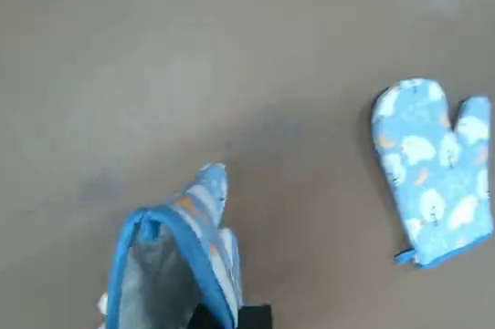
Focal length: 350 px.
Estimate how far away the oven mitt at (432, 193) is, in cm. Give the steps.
Real span ≈ 25.7 cm
Endpoints: (430, 80), (434, 265)
Apparent span = √((434 - 430)² + (265 - 80)²) = 185 px
Distance from the camera = focal length × real span / apparent span = 350 × 25.7 / 185 = 48.6 cm
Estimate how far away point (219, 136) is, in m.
0.426
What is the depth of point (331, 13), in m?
0.419
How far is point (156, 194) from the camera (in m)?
0.426
